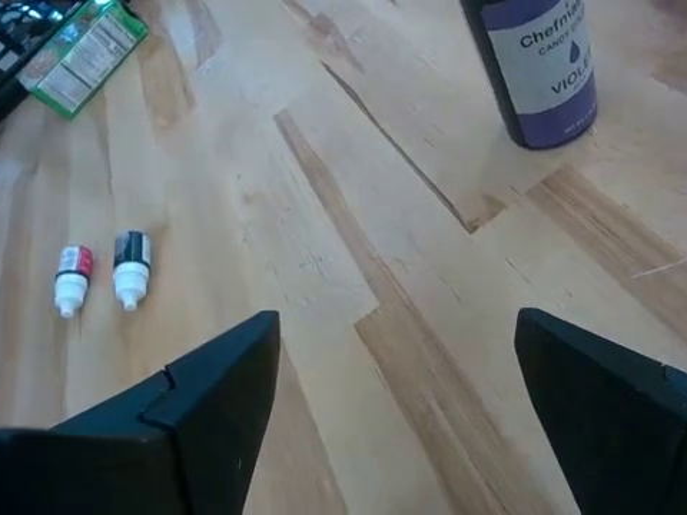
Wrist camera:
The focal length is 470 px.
What about the slim dark bottle near 538,72, within 5.8 cm of the jaw tips? True or false?
False

